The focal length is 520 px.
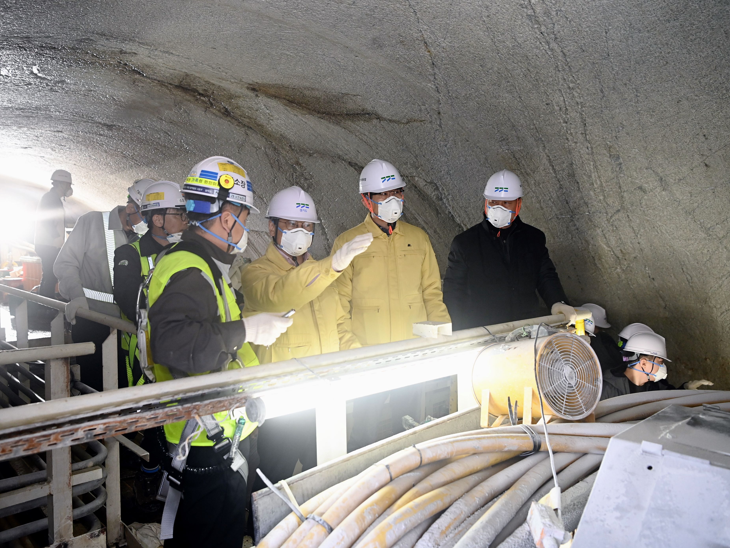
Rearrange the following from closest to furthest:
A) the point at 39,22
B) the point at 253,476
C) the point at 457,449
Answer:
1. the point at 457,449
2. the point at 253,476
3. the point at 39,22

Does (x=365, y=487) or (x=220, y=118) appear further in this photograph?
(x=220, y=118)

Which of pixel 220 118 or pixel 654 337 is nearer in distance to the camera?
pixel 654 337

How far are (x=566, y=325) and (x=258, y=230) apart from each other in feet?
17.5

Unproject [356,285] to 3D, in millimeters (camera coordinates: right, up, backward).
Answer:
(-55, -74, -3410)

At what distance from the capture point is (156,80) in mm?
5072

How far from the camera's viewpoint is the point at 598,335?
4209mm

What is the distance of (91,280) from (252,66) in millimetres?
2276

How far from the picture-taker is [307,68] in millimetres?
4401

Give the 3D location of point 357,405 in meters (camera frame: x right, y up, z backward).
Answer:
(-0.05, -0.83, -3.31)

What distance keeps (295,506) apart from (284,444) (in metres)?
1.50

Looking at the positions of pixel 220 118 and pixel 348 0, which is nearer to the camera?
pixel 348 0

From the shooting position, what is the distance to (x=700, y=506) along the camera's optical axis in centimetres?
116

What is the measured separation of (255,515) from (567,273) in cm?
380

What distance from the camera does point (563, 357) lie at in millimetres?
2045

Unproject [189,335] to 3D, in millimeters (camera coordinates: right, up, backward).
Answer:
(-588, -205, -1743)

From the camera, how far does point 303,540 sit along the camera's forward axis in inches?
52.4

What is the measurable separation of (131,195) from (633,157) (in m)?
3.92

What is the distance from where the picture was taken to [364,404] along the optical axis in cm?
326

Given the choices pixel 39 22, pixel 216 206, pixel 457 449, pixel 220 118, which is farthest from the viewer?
pixel 220 118

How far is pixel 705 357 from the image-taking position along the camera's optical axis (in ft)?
12.6

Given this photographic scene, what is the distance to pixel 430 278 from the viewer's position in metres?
3.49

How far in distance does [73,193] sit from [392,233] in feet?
31.4
